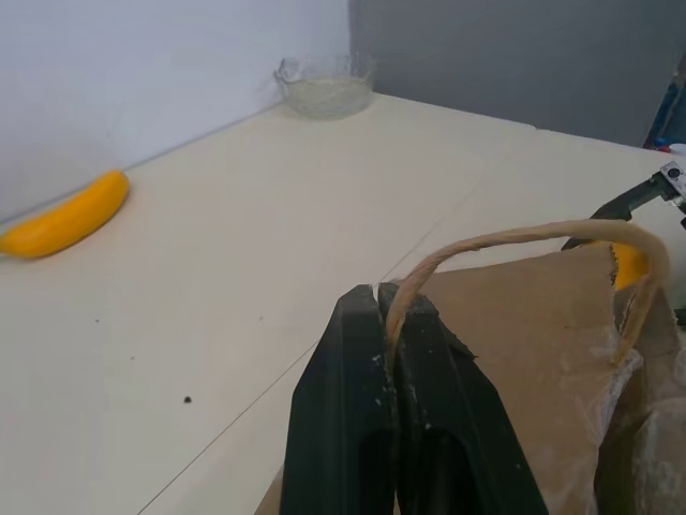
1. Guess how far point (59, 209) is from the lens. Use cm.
44.0 cm
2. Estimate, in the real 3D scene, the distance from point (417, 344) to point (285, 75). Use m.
0.789 m
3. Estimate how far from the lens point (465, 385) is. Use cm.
6.3 cm
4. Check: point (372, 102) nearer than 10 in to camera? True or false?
false
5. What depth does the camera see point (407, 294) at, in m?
0.077 m
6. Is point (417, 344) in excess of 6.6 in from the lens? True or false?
false
